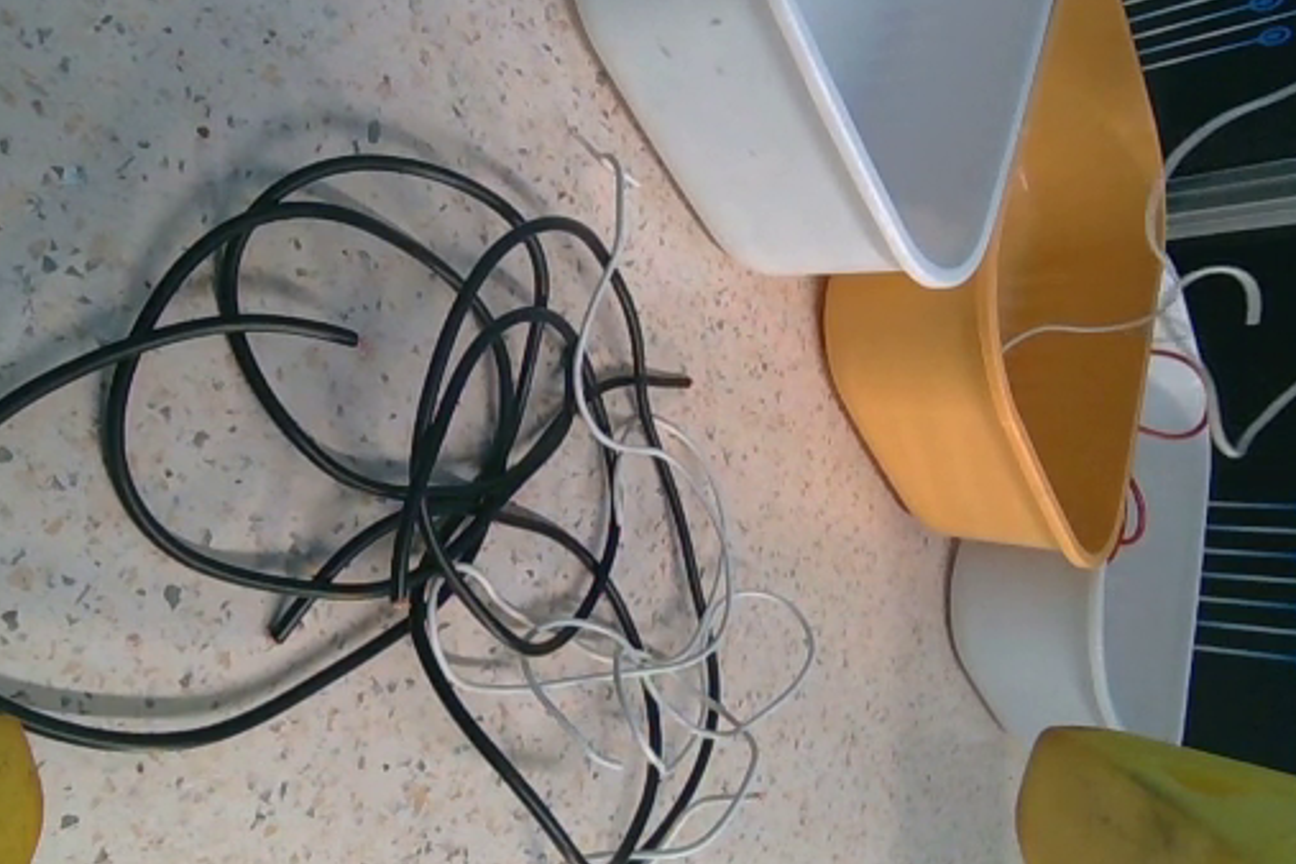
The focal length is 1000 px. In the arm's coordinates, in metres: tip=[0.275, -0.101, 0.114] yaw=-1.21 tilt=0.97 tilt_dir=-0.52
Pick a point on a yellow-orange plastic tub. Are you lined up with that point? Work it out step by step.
Yellow-orange plastic tub: at (1003, 446)
Spot straight below the gripper: (57, 652)
Offset right in the image ≈ 0.275 m
Offset up in the image ≈ 0.043 m
Image right, in the arm's axes = (cos(yaw), sin(yaw)) = (cos(-1.21), sin(-1.21)) = (0.353, -0.936)
Image up, in the arm's axes = (-sin(yaw), cos(yaw)) = (0.936, 0.353)
Move = offset right · image right + offset up · image up = 0.275 · (0.353, -0.936) + 0.043 · (0.936, 0.353) = (0.137, -0.242) m
New position = tip + move = (0.275, -0.101) + (0.137, -0.242) = (0.412, -0.343) m
Length of the move = √(0.137² + (-0.242)²) = 0.278 m
Lined up (within 0.02 m)? 0.278 ≥ 0.02, so no
